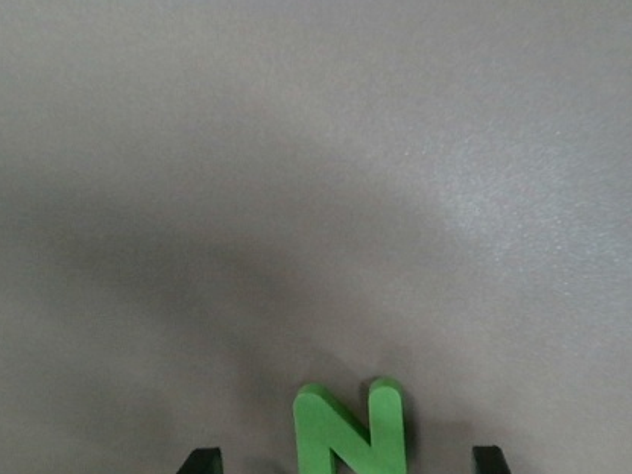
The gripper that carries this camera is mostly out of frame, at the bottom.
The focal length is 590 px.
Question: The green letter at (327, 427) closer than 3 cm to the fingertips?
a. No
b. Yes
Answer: b

